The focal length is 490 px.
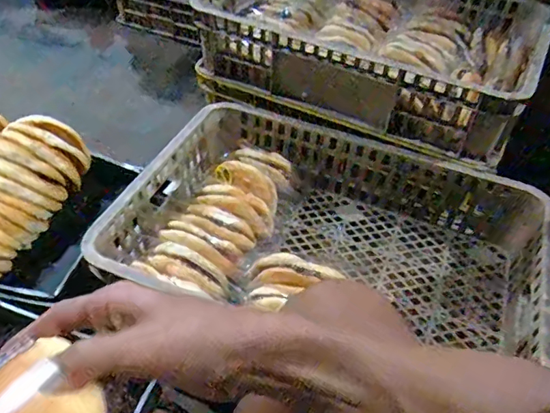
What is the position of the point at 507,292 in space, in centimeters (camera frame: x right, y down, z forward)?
(38.7, 14.3, 81.0)

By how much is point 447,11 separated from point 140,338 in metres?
1.06

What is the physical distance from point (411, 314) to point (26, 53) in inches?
65.70

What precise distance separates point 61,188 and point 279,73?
0.51 metres

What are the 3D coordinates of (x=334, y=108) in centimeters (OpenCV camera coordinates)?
(11.0, -18.2, 91.5)

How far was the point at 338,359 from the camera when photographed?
280 millimetres

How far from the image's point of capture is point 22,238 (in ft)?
3.00

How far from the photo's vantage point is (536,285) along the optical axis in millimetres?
702

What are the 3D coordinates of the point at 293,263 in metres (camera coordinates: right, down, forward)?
(0.027, 0.086, 0.725)

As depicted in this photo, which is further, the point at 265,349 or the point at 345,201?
the point at 345,201

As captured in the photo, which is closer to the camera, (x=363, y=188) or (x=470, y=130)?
(x=470, y=130)

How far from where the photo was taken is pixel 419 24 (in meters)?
1.02

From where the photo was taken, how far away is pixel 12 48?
1.77m

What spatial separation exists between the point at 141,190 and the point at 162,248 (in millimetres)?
108

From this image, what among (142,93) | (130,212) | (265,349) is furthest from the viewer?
(142,93)

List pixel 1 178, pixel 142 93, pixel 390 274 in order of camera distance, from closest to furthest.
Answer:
pixel 390 274 → pixel 1 178 → pixel 142 93

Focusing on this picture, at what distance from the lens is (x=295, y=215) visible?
0.91 metres

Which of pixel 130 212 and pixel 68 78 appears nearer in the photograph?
pixel 130 212

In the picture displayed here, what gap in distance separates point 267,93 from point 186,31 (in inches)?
31.89

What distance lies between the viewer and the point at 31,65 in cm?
180.1

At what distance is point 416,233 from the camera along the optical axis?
2.947ft

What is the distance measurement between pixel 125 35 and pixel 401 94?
1195 mm

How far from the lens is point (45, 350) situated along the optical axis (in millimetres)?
266
